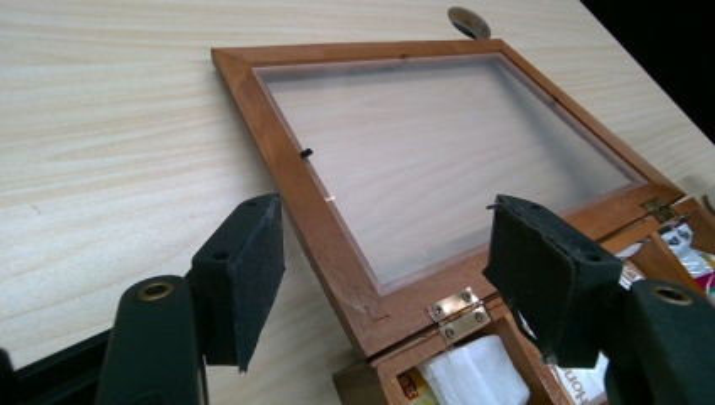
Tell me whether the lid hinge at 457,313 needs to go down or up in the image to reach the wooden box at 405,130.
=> up
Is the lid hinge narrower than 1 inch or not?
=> Yes
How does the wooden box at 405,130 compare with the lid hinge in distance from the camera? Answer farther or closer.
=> farther
